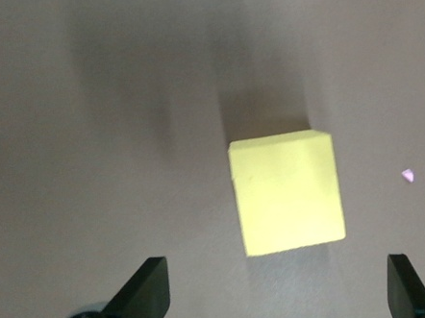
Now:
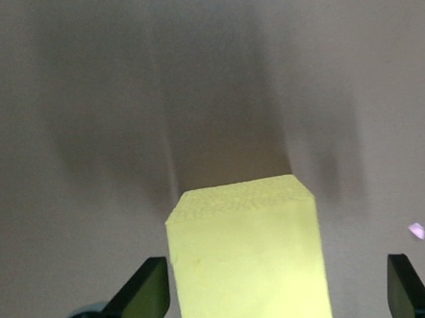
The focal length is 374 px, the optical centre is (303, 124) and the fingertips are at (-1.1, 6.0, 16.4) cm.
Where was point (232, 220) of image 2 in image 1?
[273, 151]
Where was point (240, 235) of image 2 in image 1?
[280, 161]
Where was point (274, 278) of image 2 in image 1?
[303, 191]
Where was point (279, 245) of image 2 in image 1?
[307, 169]
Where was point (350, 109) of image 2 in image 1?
[355, 79]
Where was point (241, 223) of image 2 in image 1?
[280, 153]
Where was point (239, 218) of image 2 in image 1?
[279, 149]
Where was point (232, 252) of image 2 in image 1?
[274, 172]
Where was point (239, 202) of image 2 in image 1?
[277, 141]
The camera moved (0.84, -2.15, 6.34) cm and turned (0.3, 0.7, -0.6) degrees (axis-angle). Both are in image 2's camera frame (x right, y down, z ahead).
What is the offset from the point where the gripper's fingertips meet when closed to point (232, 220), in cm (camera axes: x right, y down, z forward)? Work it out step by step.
Same point in image 1: (273, 151)
Lens distortion: small
Corrected for the turn = (273, 151) rotated by (-0.3, -0.7, 0.6) degrees = (268, 153)
Disparity in y = 153 - 220 = -67 px
Pixels from centre = 153 - 124 = 29 px
Depth = (focal length * move down - pixels from centre * move ahead) / disparity = (374 * (-2.15) - 29 * 6.34) / (-67) = (-804.1 - 183.86) / (-67) = -987.96 / (-67) = 14.7 cm
Right of the camera = (x - centre x) * depth / focal length = (232 - 303) * 14.7 / 374 = -2.8 cm
Down from the camera = (y - centre y) * depth / focal length = (220 - 124) * 14.7 / 374 = 3.8 cm
Offset = (right, down, depth) - fingertips = (-2.8, 3.8, 14.7) - (-1.1, 6.0, 16.4) = (-1.7, -2.2, -1.7) cm
Between the fingers? no
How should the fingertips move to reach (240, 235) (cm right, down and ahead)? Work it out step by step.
Same point in image 1: (280, 161)
Lens distortion: small
Corrected for the turn = (280, 161) rotated by (-0.3, -0.7, 0.6) degrees = (275, 163)
Disparity in y = 163 - 235 = -72 px
Pixels from centre = 163 - 124 = 39 px
Depth = (focal length * move down - pixels from centre * move ahead) / disparity = (374 * (-2.15) - 39 * 6.34) / (-72) = (-804.1 - 247.26) / (-72) = -1051.36 / (-72) = 14.6 cm
Right of the camera = (x - centre x) * depth / focal length = (240 - 303) * 14.6 / 374 = -2.5 cm
Down from the camera = (y - centre y) * depth / focal length = (235 - 124) * 14.6 / 374 = 4.3 cm
Offset = (right, down, depth) - fingertips = (-2.5, 4.3, 14.6) - (-1.1, 6.0, 16.4) = (-1.4, -1.7, -1.8) cm
Between the fingers? no
